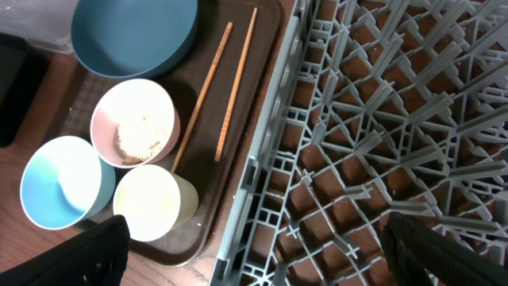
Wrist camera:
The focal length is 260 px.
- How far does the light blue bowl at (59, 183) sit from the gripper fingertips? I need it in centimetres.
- Around 40.1 cm
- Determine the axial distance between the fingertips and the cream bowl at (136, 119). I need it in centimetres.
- Around 27.9 cm
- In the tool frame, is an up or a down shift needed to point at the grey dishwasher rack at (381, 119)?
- Down
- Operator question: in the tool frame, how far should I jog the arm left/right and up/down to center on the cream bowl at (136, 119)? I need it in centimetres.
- Left by 16.9 cm / down by 5.4 cm
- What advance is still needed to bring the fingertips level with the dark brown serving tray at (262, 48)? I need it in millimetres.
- Around 328 mm
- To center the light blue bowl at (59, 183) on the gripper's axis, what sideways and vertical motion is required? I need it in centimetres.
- Left by 28.5 cm / down by 14.1 cm
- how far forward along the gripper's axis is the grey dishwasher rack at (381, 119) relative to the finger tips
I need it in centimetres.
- Around 23.5 cm
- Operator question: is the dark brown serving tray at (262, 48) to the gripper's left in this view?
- No
